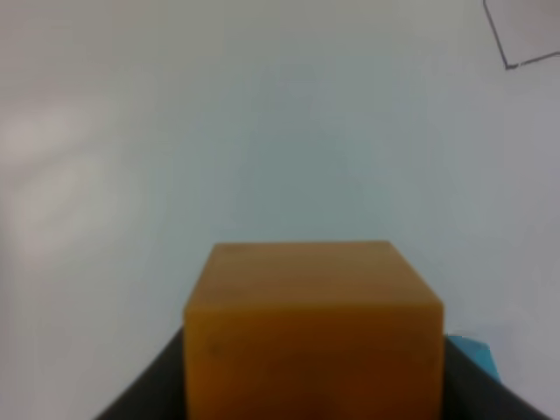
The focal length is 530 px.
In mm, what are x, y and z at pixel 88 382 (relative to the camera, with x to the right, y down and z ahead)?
(-37, 33, 105)

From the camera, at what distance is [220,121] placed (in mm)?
327

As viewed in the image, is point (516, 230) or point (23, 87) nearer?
point (23, 87)

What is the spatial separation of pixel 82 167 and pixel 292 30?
157 millimetres

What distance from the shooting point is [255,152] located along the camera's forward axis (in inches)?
13.03

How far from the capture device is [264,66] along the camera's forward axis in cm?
33.6

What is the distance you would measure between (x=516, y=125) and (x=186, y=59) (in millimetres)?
233

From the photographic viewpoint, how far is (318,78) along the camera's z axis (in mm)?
344

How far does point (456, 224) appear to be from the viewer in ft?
1.185

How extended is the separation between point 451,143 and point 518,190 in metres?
0.060

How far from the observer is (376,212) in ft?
1.143

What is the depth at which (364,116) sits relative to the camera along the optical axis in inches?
13.77

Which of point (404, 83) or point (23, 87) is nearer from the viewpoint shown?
point (23, 87)

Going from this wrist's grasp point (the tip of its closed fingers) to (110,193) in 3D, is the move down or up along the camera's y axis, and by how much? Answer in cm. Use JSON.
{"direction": "up", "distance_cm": 4.2}

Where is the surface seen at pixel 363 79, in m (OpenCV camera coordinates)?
(0.057, -0.089, 0.351)

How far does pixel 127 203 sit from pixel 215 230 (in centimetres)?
5.4

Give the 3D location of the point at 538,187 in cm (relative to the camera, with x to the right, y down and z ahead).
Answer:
(18.5, -1.8, 37.8)

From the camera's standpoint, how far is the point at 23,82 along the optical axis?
302 millimetres

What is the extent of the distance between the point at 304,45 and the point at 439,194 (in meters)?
0.134

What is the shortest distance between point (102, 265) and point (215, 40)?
0.501 ft

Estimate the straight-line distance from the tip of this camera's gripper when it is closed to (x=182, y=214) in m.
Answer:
0.210

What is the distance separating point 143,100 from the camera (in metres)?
0.317

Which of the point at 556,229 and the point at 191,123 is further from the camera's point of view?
the point at 556,229

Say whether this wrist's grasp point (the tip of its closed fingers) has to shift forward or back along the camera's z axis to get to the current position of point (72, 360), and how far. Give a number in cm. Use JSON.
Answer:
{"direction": "back", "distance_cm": 2.1}

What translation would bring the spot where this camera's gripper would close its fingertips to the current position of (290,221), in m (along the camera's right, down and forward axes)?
(0.004, -0.025, 0.215)
